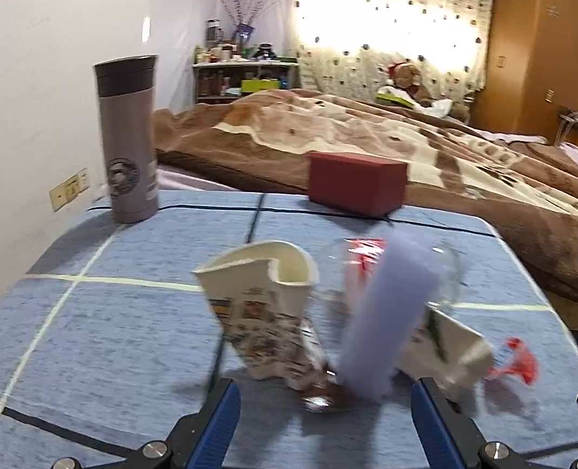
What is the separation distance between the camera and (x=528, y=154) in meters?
1.419

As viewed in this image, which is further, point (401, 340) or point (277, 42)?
point (277, 42)

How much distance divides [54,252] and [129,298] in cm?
15.7

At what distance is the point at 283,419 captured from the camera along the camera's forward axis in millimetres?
173

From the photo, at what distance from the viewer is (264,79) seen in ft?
7.203

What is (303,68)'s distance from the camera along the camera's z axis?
2359 mm

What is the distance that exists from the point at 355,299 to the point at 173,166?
506 mm

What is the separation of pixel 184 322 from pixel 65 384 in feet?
0.349

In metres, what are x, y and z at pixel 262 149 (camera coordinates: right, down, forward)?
(-0.065, -0.204, 0.781)

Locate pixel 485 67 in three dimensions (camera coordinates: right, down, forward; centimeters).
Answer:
(146.1, -141.3, 206.5)

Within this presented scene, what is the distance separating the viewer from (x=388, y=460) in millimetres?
148

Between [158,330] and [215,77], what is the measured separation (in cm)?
244.8

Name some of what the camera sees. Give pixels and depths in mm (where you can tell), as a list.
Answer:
- wooden wardrobe [540, 39]
- curtained window [383, 17]
- bed [519, 185]: 812 mm
- blue cloth [57, 358]: 197 mm
- teddy bear [405, 79]: 2267 mm
- crumpled printed paper cup [263, 315]: 188 mm

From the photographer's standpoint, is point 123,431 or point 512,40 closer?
point 123,431

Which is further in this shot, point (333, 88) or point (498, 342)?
point (333, 88)

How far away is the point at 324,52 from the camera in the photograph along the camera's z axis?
2.322 metres

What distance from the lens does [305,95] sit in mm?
1686

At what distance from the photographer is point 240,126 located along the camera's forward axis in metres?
0.852
